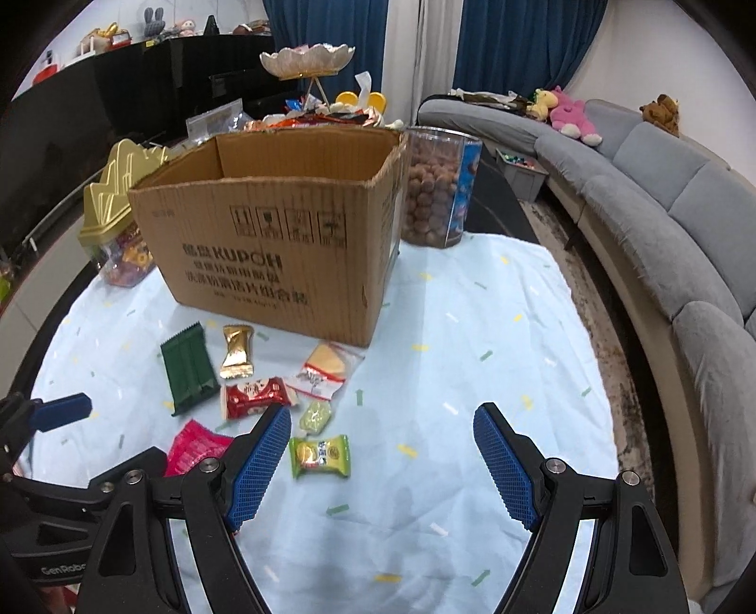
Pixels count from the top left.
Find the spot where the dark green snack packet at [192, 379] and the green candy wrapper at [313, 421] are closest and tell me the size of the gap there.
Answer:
~0.075 m
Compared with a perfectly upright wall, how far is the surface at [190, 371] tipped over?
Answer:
~87°
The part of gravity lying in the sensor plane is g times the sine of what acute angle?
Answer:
~43°
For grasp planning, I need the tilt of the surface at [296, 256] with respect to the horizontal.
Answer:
~89°
